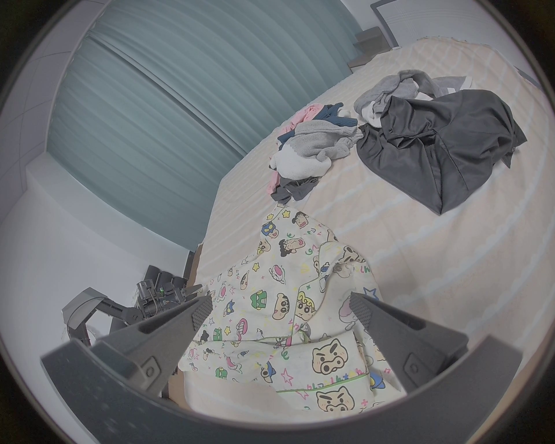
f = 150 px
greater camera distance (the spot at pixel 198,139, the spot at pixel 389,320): spot at pixel 198,139
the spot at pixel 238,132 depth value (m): 1.20
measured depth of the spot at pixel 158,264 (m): 1.60
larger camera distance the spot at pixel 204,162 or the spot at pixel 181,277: spot at pixel 181,277
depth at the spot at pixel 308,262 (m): 0.27
